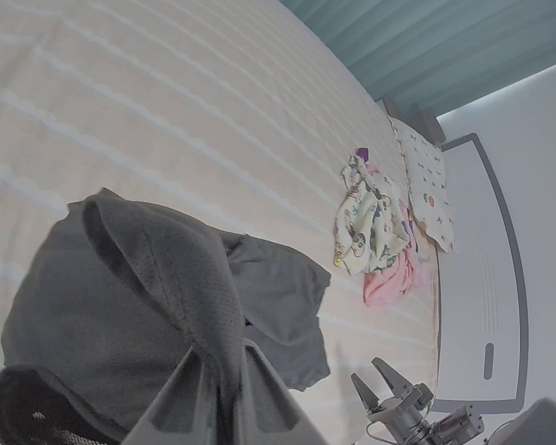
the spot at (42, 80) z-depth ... 15 centimeters
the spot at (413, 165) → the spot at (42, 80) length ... 132 centimeters
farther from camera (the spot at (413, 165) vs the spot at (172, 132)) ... the spot at (413, 165)
